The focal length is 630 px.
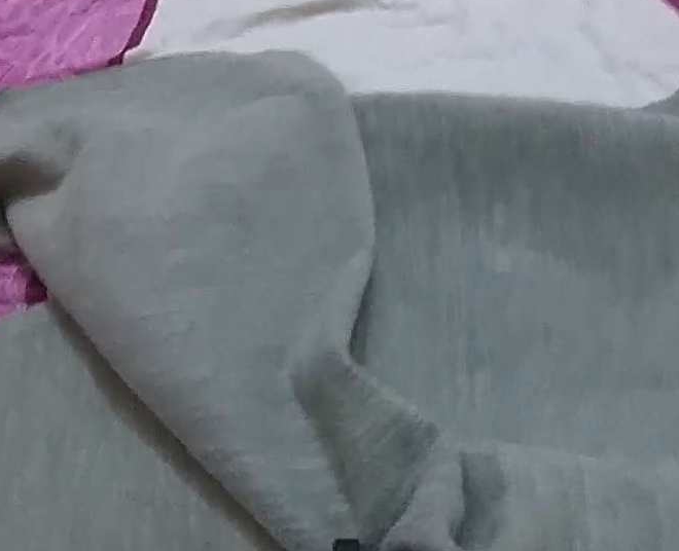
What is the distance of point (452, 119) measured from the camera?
0.581ft

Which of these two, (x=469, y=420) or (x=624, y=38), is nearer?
(x=469, y=420)

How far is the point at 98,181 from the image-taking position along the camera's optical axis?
170 mm

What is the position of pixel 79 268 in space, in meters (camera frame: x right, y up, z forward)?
(-0.069, 0.004, 0.158)

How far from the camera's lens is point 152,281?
0.149 metres

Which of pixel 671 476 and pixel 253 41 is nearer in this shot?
pixel 671 476

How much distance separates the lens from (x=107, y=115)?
0.194 meters

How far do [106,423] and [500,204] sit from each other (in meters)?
0.118

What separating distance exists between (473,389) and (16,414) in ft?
0.387

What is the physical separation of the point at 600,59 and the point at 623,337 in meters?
0.158

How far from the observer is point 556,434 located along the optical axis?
13.6 cm

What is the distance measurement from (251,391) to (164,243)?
45mm

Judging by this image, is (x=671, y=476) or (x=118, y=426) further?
(x=118, y=426)

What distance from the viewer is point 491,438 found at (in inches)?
5.34

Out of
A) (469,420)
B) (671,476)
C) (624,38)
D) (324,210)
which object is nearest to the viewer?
(671,476)

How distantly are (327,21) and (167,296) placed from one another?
0.641 feet

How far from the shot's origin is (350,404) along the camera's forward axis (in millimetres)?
129

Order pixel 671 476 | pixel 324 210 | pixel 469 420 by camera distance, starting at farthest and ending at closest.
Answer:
pixel 324 210 → pixel 469 420 → pixel 671 476

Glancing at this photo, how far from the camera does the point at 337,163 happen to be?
0.172 m

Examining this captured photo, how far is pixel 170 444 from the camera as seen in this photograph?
142mm

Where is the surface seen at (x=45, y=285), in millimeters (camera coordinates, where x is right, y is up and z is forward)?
(-85, 0, 168)

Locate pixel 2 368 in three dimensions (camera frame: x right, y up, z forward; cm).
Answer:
(-9.5, -2.2, 15.7)

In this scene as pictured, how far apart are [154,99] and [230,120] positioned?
0.038 m
